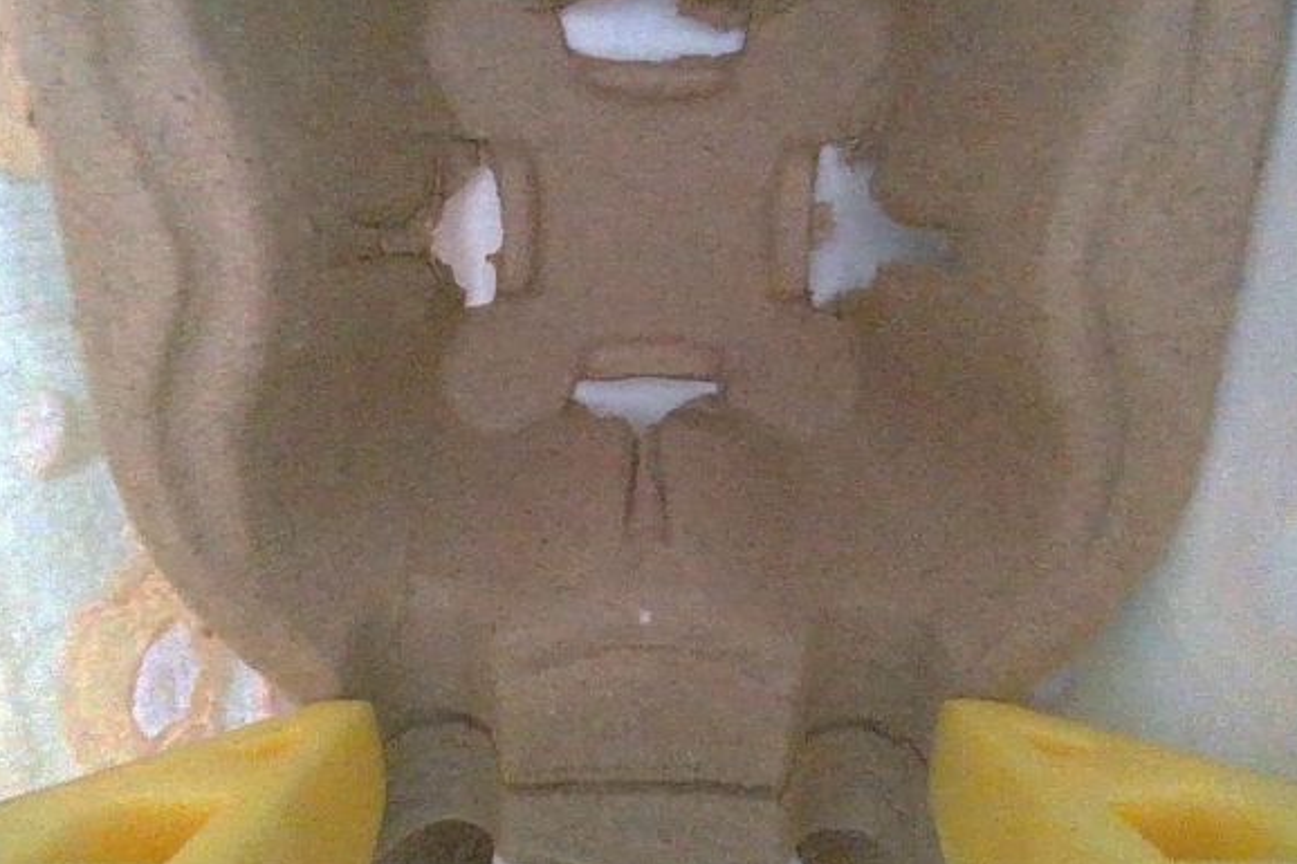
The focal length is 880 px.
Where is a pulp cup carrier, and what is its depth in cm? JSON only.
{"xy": [640, 319], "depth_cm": 11.8}
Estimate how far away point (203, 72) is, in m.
0.07
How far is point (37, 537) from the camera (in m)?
0.13
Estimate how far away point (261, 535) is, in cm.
8.3
